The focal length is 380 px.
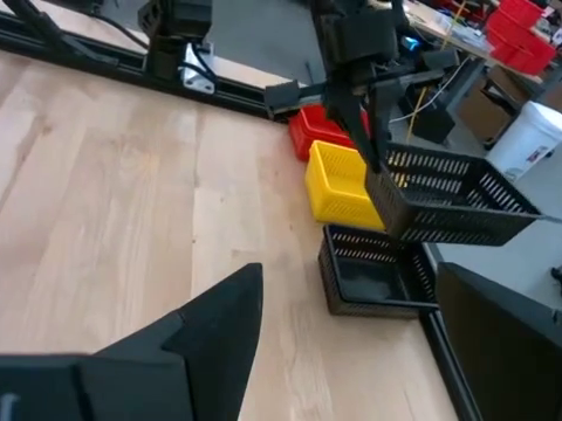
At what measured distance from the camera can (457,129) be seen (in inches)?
132.66

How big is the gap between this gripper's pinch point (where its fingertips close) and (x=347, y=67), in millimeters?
260

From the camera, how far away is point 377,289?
0.496 metres

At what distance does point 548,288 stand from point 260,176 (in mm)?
2391

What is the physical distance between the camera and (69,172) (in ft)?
1.490

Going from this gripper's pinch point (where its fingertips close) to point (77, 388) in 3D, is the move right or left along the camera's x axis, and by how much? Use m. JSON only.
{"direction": "left", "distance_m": 0.040}

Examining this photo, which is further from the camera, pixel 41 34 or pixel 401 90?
pixel 41 34

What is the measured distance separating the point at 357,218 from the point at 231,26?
9.662 ft

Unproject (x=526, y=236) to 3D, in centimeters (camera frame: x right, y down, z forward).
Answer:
(173.0, 18.5, 251.1)

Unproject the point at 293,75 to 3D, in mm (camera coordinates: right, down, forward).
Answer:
(99, -1009, 2827)

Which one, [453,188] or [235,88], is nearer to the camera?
[453,188]

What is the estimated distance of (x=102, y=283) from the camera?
0.378 meters

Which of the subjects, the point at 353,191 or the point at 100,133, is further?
the point at 353,191

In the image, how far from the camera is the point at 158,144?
54.1 centimetres

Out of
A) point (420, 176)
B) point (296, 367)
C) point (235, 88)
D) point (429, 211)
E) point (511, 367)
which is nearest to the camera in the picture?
point (511, 367)

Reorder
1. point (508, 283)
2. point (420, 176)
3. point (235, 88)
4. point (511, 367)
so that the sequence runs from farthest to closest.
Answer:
1. point (508, 283)
2. point (235, 88)
3. point (420, 176)
4. point (511, 367)

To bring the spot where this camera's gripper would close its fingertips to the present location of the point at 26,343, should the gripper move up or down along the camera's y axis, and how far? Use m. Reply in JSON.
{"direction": "down", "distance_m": 0.089}

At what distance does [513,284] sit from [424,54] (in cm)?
219.8

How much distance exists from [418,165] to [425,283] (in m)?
0.168

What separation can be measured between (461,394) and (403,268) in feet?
0.572

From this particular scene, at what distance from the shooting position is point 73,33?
615 mm

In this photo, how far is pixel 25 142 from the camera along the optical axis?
46.1 cm

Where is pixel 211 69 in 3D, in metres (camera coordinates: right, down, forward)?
(-0.120, -0.248, 0.678)

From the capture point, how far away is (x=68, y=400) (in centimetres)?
3.8

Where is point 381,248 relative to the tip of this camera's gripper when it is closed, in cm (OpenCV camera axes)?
(11.7, 3.3, 40.0)

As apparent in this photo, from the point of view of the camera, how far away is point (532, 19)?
235.4 centimetres

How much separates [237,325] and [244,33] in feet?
10.768
